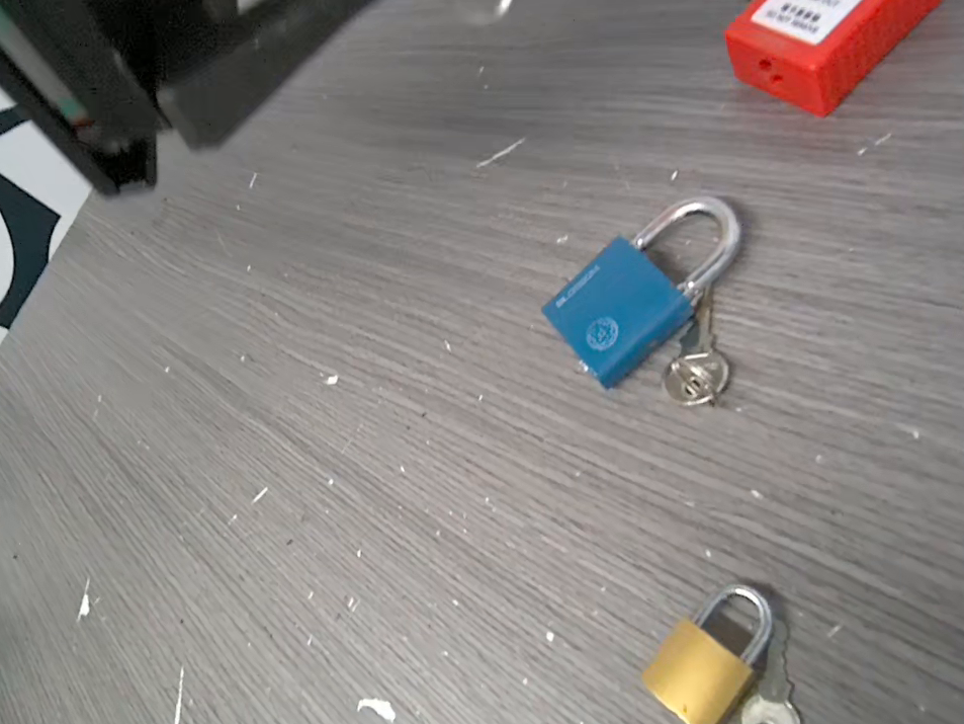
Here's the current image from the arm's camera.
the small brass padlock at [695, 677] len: 3.5 cm
